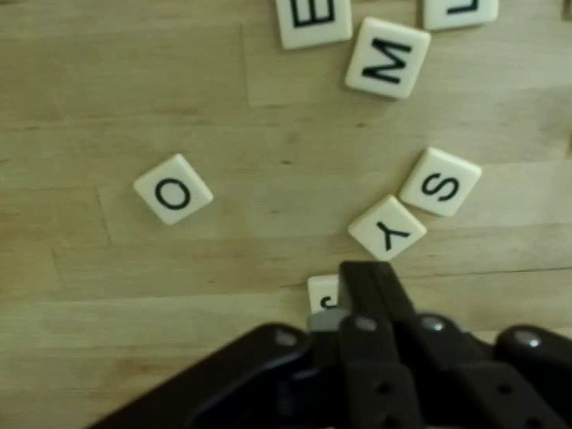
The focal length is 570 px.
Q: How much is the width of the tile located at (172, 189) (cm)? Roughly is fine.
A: 2 cm
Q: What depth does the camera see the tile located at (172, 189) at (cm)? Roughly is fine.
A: 18 cm
